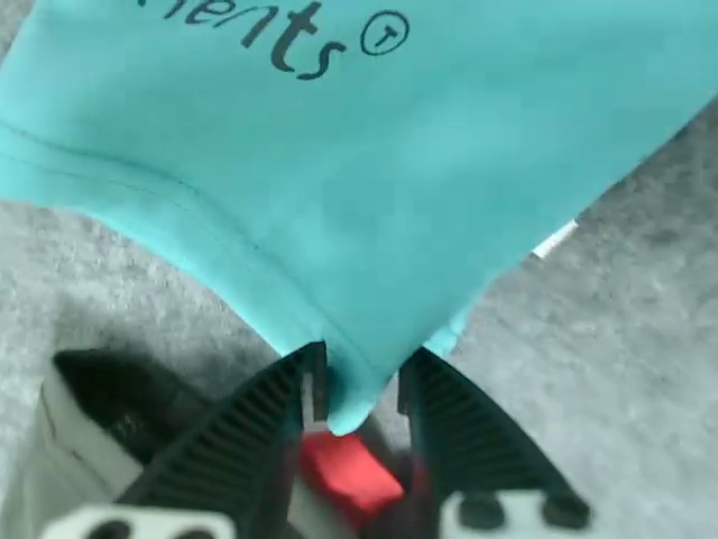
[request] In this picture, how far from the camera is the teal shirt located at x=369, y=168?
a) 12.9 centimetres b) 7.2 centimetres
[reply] a
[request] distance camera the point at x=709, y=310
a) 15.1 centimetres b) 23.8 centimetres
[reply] a
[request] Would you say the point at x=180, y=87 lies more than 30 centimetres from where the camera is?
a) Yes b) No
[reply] b
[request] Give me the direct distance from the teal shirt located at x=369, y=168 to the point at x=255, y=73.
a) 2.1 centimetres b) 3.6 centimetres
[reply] b
